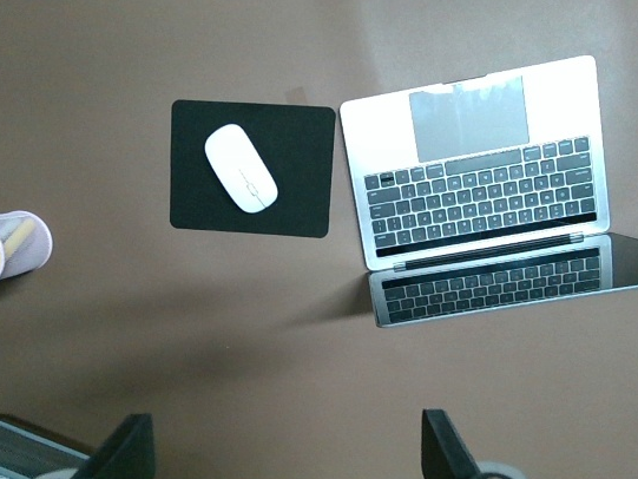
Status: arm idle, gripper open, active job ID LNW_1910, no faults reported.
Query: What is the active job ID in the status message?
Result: LNW_1910
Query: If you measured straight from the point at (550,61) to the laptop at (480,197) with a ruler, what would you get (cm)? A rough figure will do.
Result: 18 cm
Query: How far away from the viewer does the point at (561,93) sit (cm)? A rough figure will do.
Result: 54 cm
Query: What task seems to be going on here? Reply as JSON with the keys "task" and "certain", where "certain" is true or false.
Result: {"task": "possibly handling or arranging items on a desk; nothing is being gripped yet", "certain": false}
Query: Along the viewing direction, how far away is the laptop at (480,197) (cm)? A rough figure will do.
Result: 56 cm
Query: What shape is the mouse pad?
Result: The mouse pad is a rectangle with rounded corners.
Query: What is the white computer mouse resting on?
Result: The white mouse is resting on a black mouse pad.
